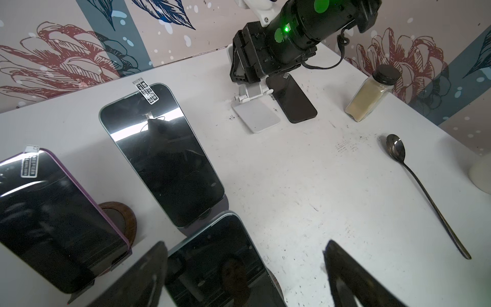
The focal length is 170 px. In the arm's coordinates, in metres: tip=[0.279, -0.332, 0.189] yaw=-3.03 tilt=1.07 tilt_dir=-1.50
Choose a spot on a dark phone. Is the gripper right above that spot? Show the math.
Dark phone: pixel (221, 260)
Going straight down, the gripper lands at: (239, 257)
Offset right in the picture ≈ -0.015 m
Offset up in the picture ≈ -0.002 m
Picture right, in the arm's axes = (cos(yaw), sin(yaw)) = (cos(-3.03), sin(-3.03)) = (-0.994, -0.111)
Picture up, in the arm's axes = (-sin(yaw), cos(yaw)) = (0.111, -0.994)
Move = offset right × picture right + offset up × picture up = -0.015 × (-0.994, -0.111) + (-0.002) × (0.111, -0.994) = (0.015, 0.004) m
Goal = tip + move = (0.279, -0.332) + (0.015, 0.004) = (0.294, -0.328) m
Length of the move = √(0.015² + 0.004²) = 0.016 m
Lined up (within 0.02 m)? 0.016 < 0.02, so yes
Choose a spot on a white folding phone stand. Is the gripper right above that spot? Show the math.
White folding phone stand: pixel (256, 116)
Going straight down, the gripper lands at: (239, 257)
Offset right in the picture ≈ 0.039 m
Offset up in the picture ≈ 0.263 m
Picture right, in the arm's axes = (cos(yaw), sin(yaw)) = (cos(-3.03), sin(-3.03)) = (-0.994, -0.111)
Picture up, in the arm's axes = (-sin(yaw), cos(yaw)) = (0.111, -0.994)
Move = offset right × picture right + offset up × picture up = 0.039 × (-0.994, -0.111) + 0.263 × (0.111, -0.994) = (-0.010, -0.266) m
Goal = tip + move = (0.279, -0.332) + (-0.010, -0.266) = (0.269, -0.598) m
Length of the move = √((-0.010)² + (-0.266)²) = 0.266 m
Lined up (within 0.02 m)? 0.266 ≥ 0.02, so no
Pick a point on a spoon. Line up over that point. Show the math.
Spoon: pixel (425, 192)
Going straight down, the gripper lands at: (239, 257)
Offset right in the picture ≈ 0.337 m
Offset up in the picture ≈ 0.102 m
Picture right, in the arm's axes = (cos(yaw), sin(yaw)) = (cos(-3.03), sin(-3.03)) = (-0.994, -0.111)
Picture up, in the arm's axes = (-sin(yaw), cos(yaw)) = (0.111, -0.994)
Move = offset right × picture right + offset up × picture up = 0.337 × (-0.994, -0.111) + 0.102 × (0.111, -0.994) = (-0.324, -0.139) m
Goal = tip + move = (0.279, -0.332) + (-0.324, -0.139) = (-0.045, -0.471) m
Length of the move = √((-0.324)² + (-0.139)²) = 0.353 m
Lined up before the move (within 0.02 m)? 0.353 ≥ 0.02, so no
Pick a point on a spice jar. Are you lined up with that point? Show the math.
Spice jar: pixel (371, 93)
Going straight down, the gripper lands at: (239, 257)
Offset right in the picture ≈ 0.259 m
Offset up in the picture ≈ 0.264 m
Picture right, in the arm's axes = (cos(yaw), sin(yaw)) = (cos(-3.03), sin(-3.03)) = (-0.994, -0.111)
Picture up, in the arm's axes = (-sin(yaw), cos(yaw)) = (0.111, -0.994)
Move = offset right × picture right + offset up × picture up = 0.259 × (-0.994, -0.111) + 0.264 × (0.111, -0.994) = (-0.228, -0.291) m
Goal = tip + move = (0.279, -0.332) + (-0.228, -0.291) = (0.051, -0.623) m
Length of the move = √((-0.228)² + (-0.291)²) = 0.370 m
Lined up (within 0.02 m)? 0.370 ≥ 0.02, so no
